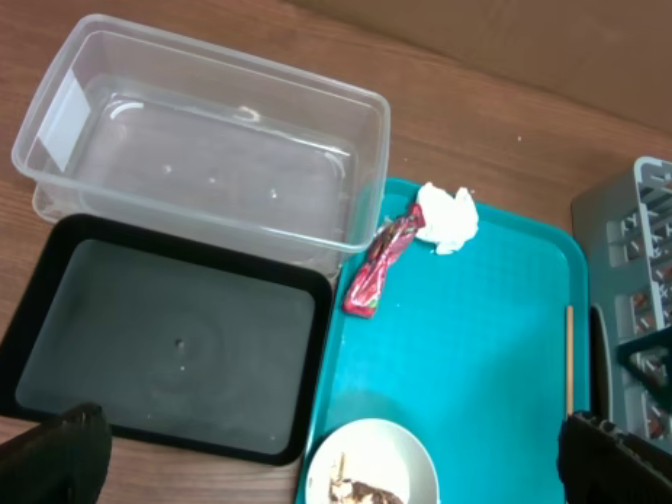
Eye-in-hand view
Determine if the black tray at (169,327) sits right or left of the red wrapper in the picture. left
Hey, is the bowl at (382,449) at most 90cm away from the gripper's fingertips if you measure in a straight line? yep
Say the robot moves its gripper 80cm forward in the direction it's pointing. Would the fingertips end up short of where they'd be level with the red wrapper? nope
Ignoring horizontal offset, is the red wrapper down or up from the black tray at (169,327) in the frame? up
